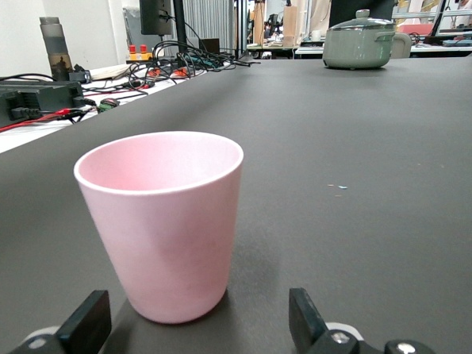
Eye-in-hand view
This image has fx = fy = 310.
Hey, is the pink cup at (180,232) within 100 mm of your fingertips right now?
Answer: yes
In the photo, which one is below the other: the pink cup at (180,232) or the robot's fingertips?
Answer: the robot's fingertips
